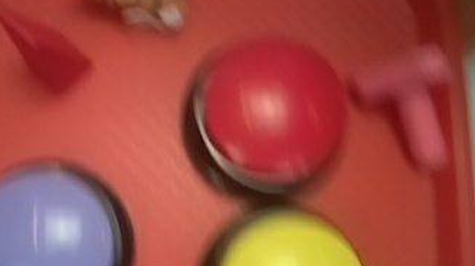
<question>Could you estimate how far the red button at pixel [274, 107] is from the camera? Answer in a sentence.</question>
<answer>It's about 0.229 metres away.</answer>
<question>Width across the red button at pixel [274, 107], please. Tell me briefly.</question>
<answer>Just about 0.073 metres.</answer>
